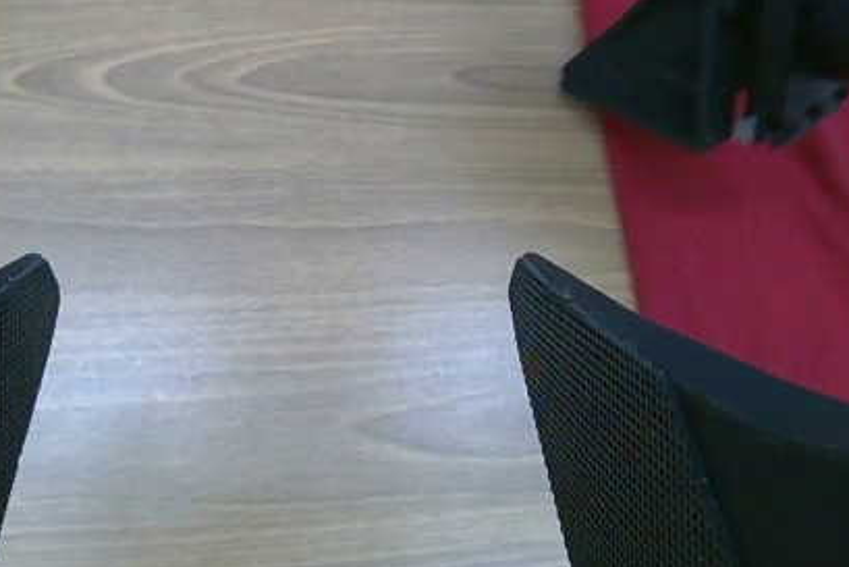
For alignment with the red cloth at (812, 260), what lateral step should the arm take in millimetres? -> 224 mm to the right.
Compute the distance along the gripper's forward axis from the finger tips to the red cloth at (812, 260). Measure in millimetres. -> 114 mm.
